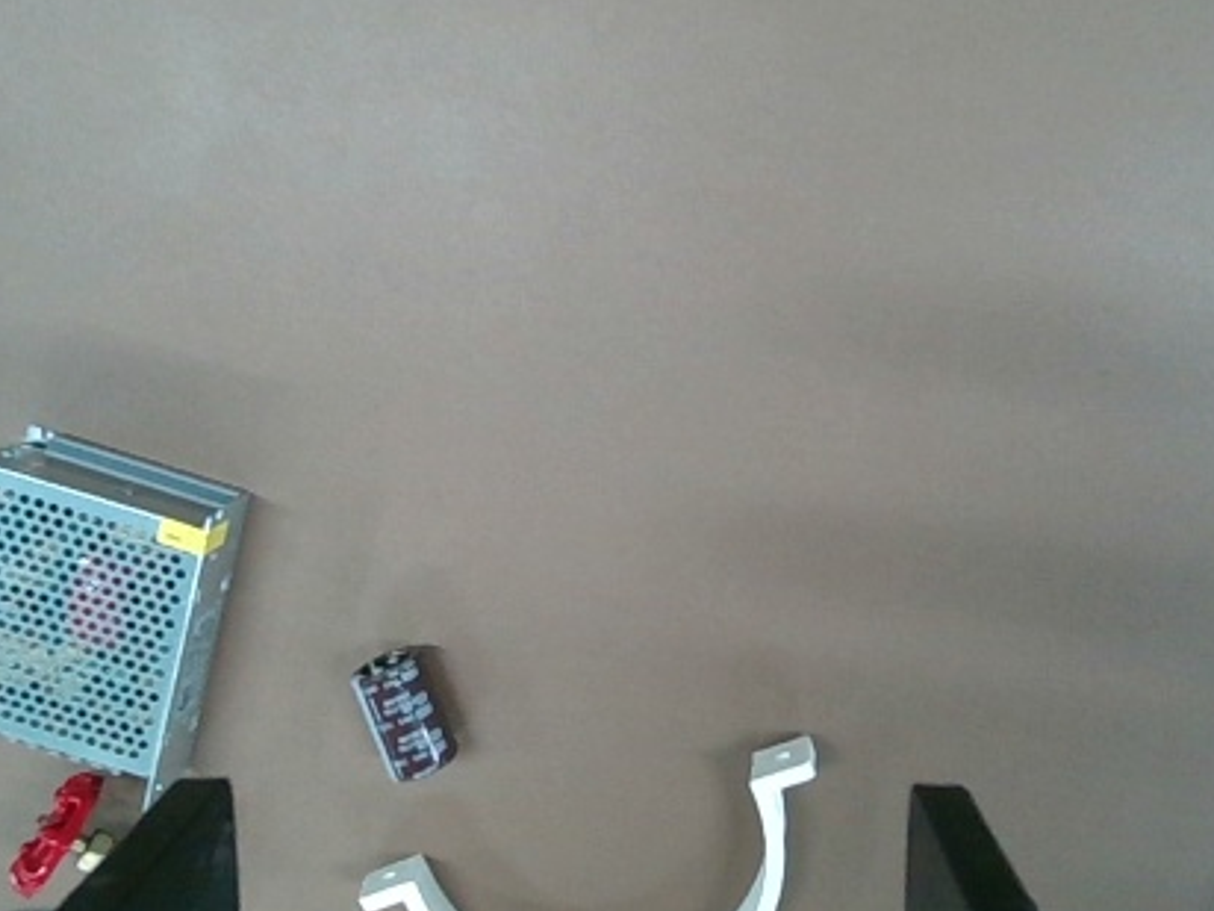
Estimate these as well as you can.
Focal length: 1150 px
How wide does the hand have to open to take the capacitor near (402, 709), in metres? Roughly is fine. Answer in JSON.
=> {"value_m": 0.03}
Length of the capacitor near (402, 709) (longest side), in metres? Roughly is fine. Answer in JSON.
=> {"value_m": 0.05}
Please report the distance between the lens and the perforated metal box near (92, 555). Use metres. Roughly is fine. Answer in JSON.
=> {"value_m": 0.44}
